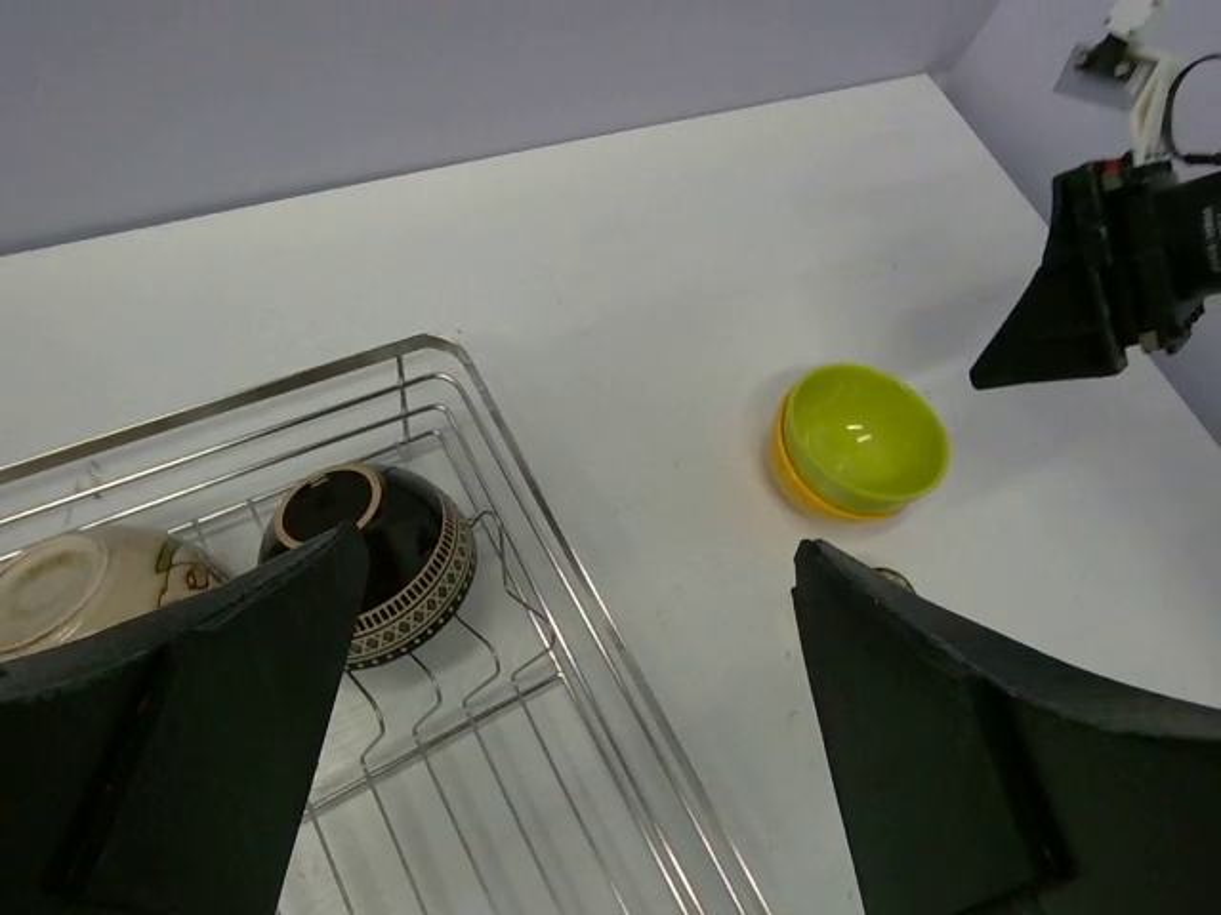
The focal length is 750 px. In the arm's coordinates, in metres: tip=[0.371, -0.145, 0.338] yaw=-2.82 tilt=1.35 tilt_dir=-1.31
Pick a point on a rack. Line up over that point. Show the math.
Rack: at (506, 772)
Spot straight below the gripper: (466, 733)
Gap right in the picture ≈ 0.025 m
Gap up in the picture ≈ -0.021 m
Picture right, in the arm's axes = (cos(yaw), sin(yaw)) = (cos(-2.82), sin(-2.82)) = (-0.949, -0.316)
Picture up, in the arm's axes = (-sin(yaw), cos(yaw)) = (0.316, -0.949)
Move = gap right · picture right + gap up · picture up = 0.025 · (-0.949, -0.316) + (-0.021) · (0.316, -0.949) = (-0.030, 0.012) m
Target = tip + move = (0.371, -0.145) + (-0.030, 0.012) = (0.341, -0.133) m
Length of the move = √((-0.030)² + 0.012²) = 0.032 m
Lined up already (within 0.02 m)? 0.032 ≥ 0.02, so no
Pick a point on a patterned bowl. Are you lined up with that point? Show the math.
Patterned bowl: at (416, 534)
Spot straight below the gripper: (466, 733)
Gap right in the picture ≈ -0.039 m
Gap up in the picture ≈ 0.077 m
Picture right, in the arm's axes = (cos(yaw), sin(yaw)) = (cos(-2.82), sin(-2.82)) = (-0.949, -0.316)
Picture up, in the arm's axes = (-sin(yaw), cos(yaw)) = (0.316, -0.949)
Move = gap right · picture right + gap up · picture up = -0.039 · (-0.949, -0.316) + 0.077 · (0.316, -0.949) = (0.061, -0.061) m
Target = tip + move = (0.371, -0.145) + (0.061, -0.061) = (0.432, -0.206) m
Length of the move = √(0.061² + (-0.061)²) = 0.086 m
Lined up (within 0.02 m)? 0.086 ≥ 0.02, so no
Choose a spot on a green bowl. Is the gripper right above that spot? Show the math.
Green bowl: at (867, 439)
Spot straight below the gripper: (466, 733)
Gap right in the picture ≈ 0.261 m
Gap up in the picture ≈ 0.203 m
Picture right, in the arm's axes = (cos(yaw), sin(yaw)) = (cos(-2.82), sin(-2.82)) = (-0.949, -0.316)
Picture up, in the arm's axes = (-sin(yaw), cos(yaw)) = (0.316, -0.949)
Move = gap right · picture right + gap up · picture up = 0.261 · (-0.949, -0.316) + 0.203 · (0.316, -0.949) = (-0.184, -0.275) m
Target = tip + move = (0.371, -0.145) + (-0.184, -0.275) = (0.187, -0.420) m
Length of the move = √((-0.184)² + (-0.275)²) = 0.331 m
Lined up (within 0.02 m)? 0.331 ≥ 0.02, so no
